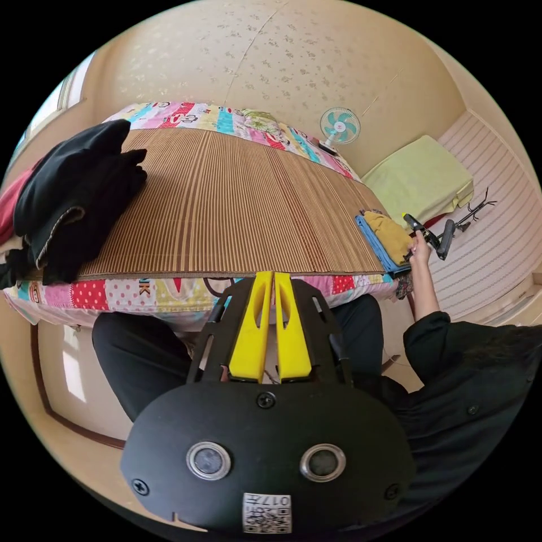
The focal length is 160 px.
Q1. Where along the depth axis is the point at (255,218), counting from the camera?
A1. 0.473 metres

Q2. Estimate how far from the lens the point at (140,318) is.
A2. 0.286 metres

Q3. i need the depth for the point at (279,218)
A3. 0.517 metres

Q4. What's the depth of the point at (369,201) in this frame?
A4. 1.033 metres

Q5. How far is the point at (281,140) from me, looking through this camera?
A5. 0.954 metres

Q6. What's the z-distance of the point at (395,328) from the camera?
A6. 1.732 metres

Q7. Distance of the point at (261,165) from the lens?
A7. 0.648 metres

